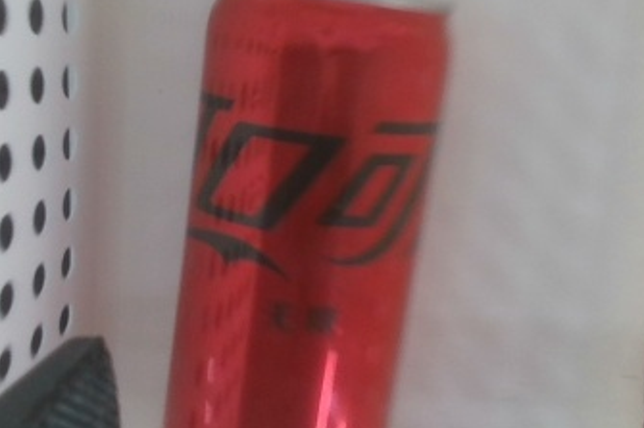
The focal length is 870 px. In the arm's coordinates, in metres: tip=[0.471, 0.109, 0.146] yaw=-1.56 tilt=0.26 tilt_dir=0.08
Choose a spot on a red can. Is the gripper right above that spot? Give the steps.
Red can: pixel (314, 237)
Going straight down, the gripper lands at: (388, 269)
Error right in the picture ≈ -0.016 m
Error up in the picture ≈ 0.009 m
Picture right, in the arm's axes = (cos(yaw), sin(yaw)) = (cos(-1.56), sin(-1.56)) = (0.011, -1.000)
Picture up, in the arm's axes = (-sin(yaw), cos(yaw)) = (1.000, 0.011)
Move = error right * picture right + error up * picture up = -0.016 * (0.011, -1.000) + 0.009 * (1.000, 0.011) = (0.009, 0.016) m
Goal = tip + move = (0.471, 0.109) + (0.009, 0.016) = (0.480, 0.125) m
Distance to move = sqrt(0.009^2 + 0.016^2) = 0.018 m
Lined up (within 0.02 m)? 0.018 < 0.02, so yes
